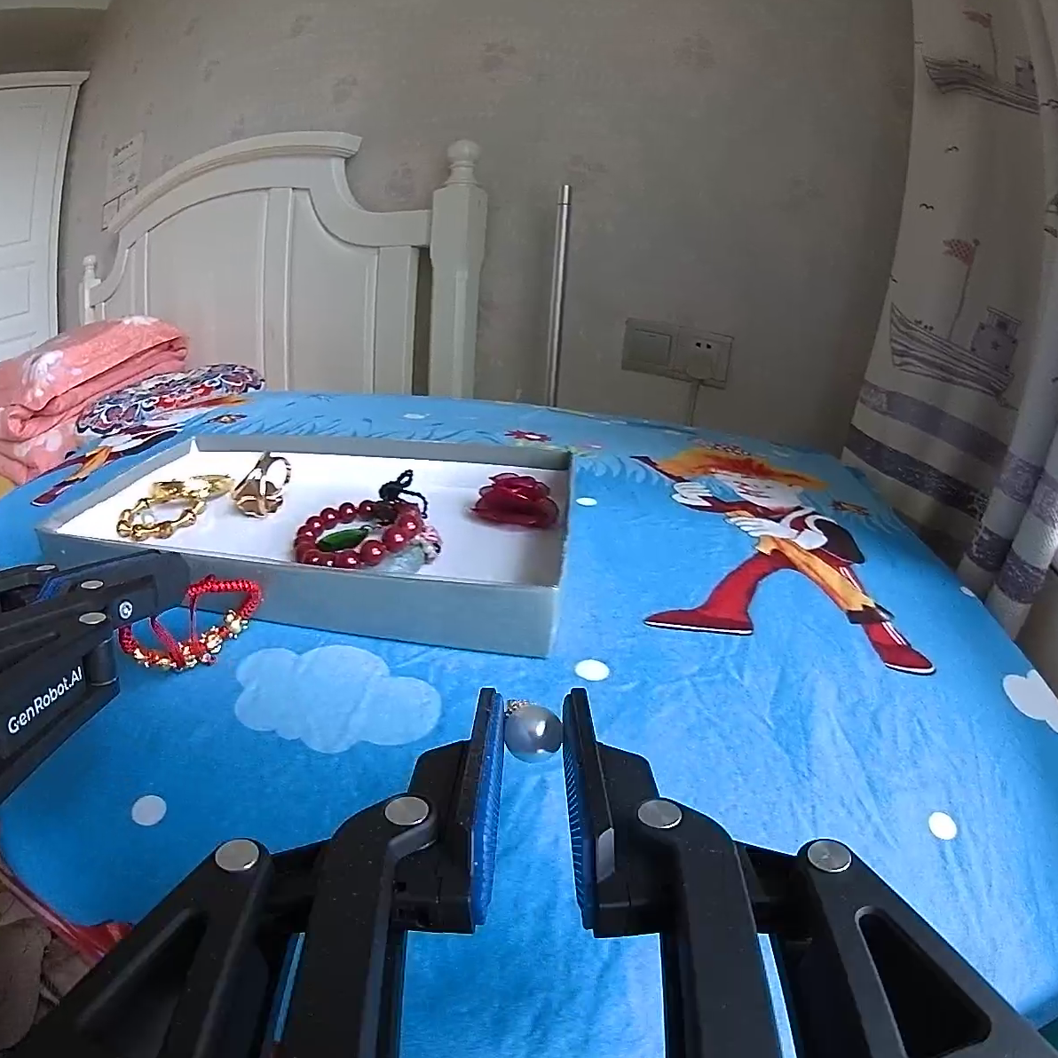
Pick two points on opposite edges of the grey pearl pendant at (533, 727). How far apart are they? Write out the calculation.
Actual span ≈ 1.4 cm
Edges: (533, 703), (533, 761)
Span in pixels = 761 − 703 = 58 px
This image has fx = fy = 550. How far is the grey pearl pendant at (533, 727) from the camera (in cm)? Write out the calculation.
Depth = focal length × actual span / span in pixels = 550 × 1.4 / 58 = 13.3 cm
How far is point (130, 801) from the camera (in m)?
0.129
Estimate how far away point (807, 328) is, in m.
0.724
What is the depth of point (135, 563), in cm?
13.9
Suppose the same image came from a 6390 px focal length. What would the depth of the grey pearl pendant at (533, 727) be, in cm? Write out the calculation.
Depth = focal length × actual span / span in pixels = 6390 × 1.4 / 58 = 154.2 cm
